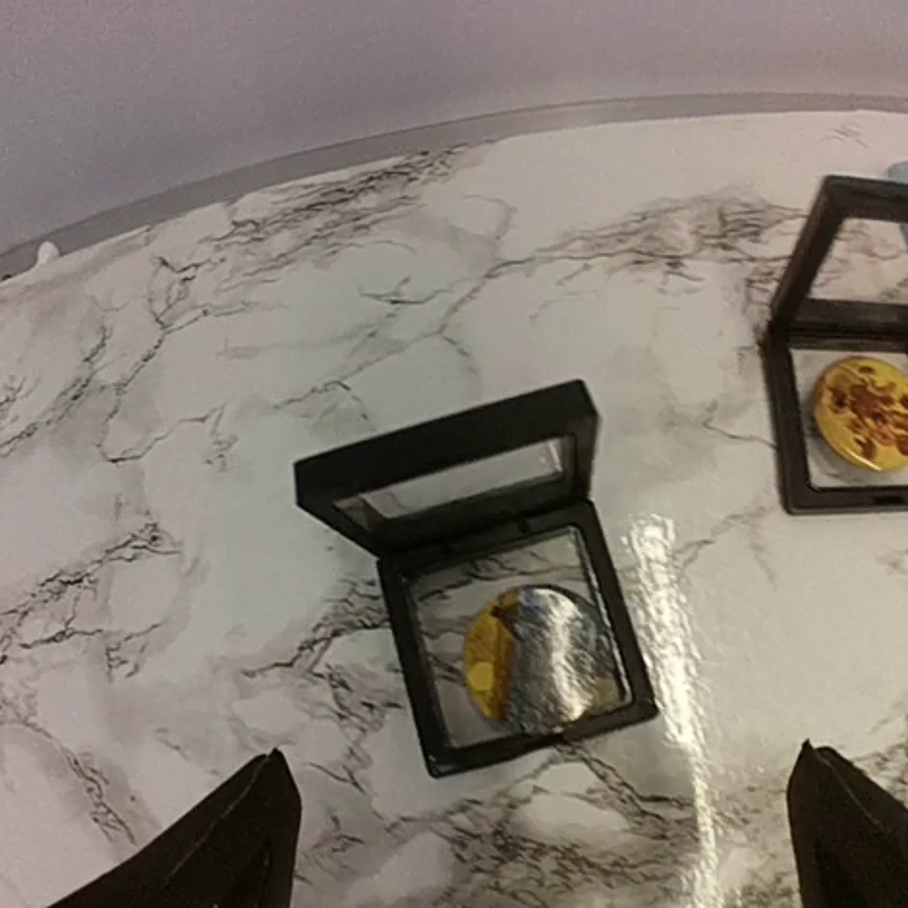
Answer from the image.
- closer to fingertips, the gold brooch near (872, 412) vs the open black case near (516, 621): the open black case
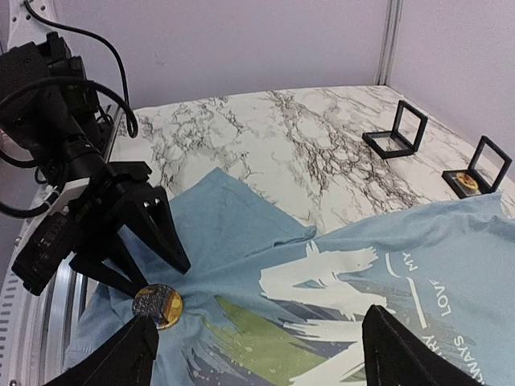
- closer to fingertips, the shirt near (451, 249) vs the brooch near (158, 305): the brooch
